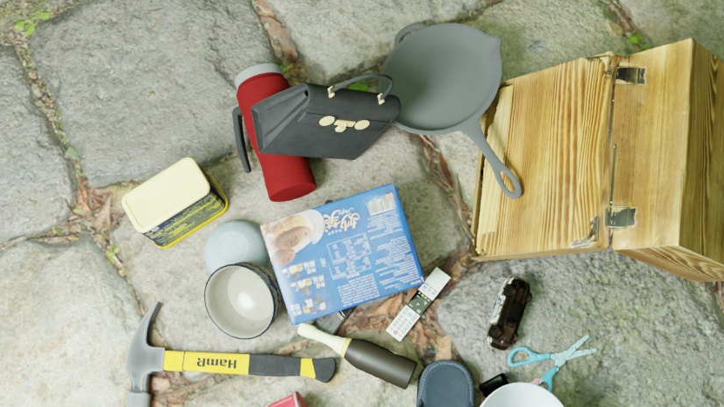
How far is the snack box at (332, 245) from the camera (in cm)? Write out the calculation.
Edges: (276, 276), (410, 232)
Real span across the view ≈ 20.7 cm
Span in pixels = sqrt((410 - 276)^2 + (276 - 232)^2) = 141 px
Focal length ≈ 800 px
Distance = focal length * real span / span in pixels = 800 * 20.7 / 141 = 117.4 cm
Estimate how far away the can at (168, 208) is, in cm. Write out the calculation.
Edges: (134, 229), (214, 178)
Real span across the view ≈ 14.4 cm
Span in pixels = sqrt((214 - 134)^2 + (229 - 178)^2) = 95 px
Distance = focal length * real span / span in pixels = 800 * 14.4 / 95 = 121.3 cm
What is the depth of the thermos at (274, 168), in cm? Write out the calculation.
Edges: (251, 66), (287, 200)
Real span across the view ≈ 21.5 cm
Span in pixels = sqrt((287 - 251)^2 + (200 - 66)^2) = 139 px
Distance = focal length * real span / span in pixels = 800 * 21.5 / 139 = 123.7 cm
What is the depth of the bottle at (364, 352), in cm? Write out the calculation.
Edges: (297, 325), (412, 376)
Real span across the view ≈ 18.7 cm
Span in pixels = sqrt((412 - 297)^2 + (376 - 325)^2) = 126 px
Distance = focal length * real span / span in pixels = 800 * 18.7 / 126 = 118.7 cm
